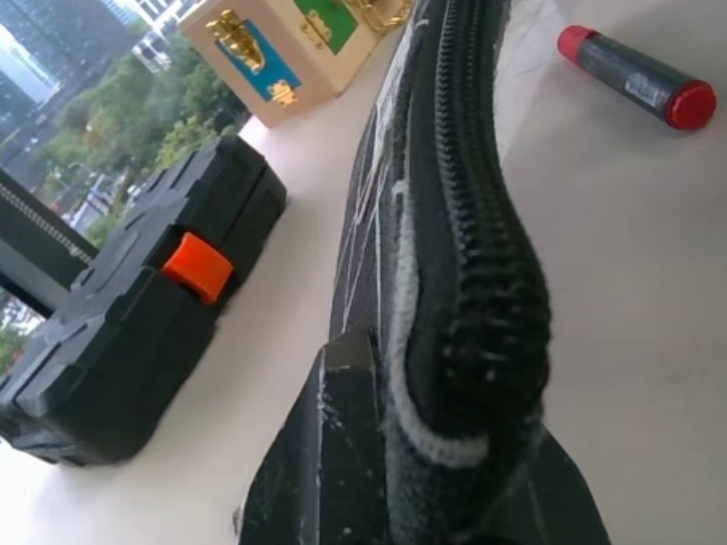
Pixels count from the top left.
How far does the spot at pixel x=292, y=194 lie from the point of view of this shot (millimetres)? Roughly 429 millimetres
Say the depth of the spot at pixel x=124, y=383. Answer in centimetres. Roughly 31.1 centimetres
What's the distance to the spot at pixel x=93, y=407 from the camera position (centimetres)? Roughly 30.1 centimetres
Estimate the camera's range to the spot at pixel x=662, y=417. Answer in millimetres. Roughly 155 millimetres
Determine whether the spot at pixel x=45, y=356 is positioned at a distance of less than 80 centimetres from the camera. Yes
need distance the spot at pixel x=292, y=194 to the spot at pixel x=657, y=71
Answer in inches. Roughly 9.8 inches
